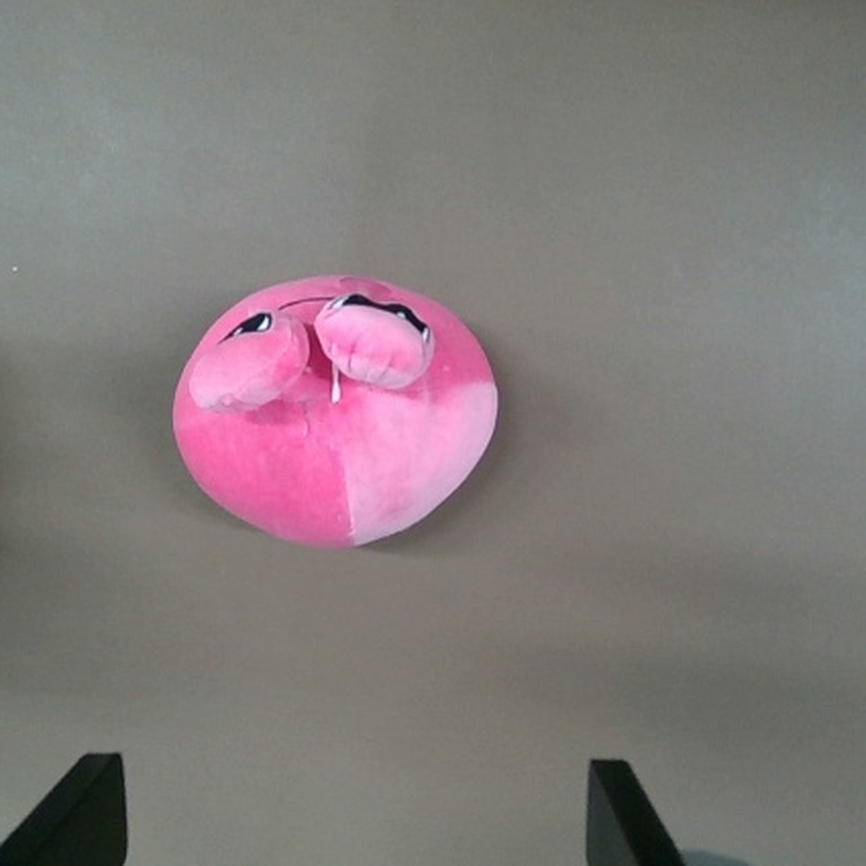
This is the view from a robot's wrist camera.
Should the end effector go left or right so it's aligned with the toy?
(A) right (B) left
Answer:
B
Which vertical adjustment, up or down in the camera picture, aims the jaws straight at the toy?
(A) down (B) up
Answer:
B
